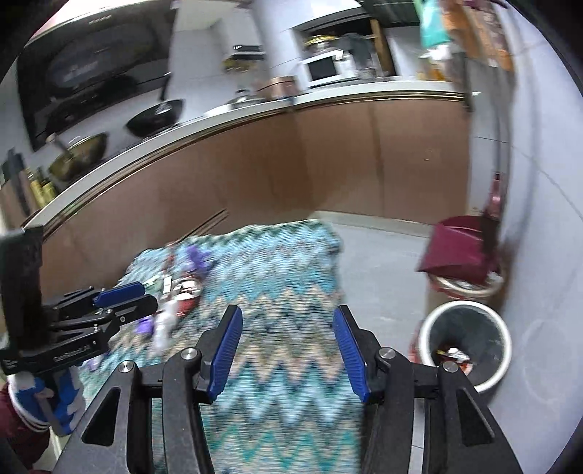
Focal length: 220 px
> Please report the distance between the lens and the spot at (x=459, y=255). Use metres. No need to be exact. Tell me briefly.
Roughly 0.51 meters from the viewpoint.
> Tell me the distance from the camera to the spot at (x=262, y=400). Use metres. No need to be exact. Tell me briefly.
Roughly 0.22 meters from the viewpoint.
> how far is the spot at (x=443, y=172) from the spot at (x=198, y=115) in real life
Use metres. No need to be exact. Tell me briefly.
Looks like 1.46 meters.
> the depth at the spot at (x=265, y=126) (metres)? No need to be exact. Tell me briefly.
About 0.96 meters.
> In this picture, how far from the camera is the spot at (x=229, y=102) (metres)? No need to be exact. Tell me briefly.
1.19 meters from the camera.
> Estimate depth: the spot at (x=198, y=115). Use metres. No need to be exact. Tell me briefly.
1.18 meters, roughly.
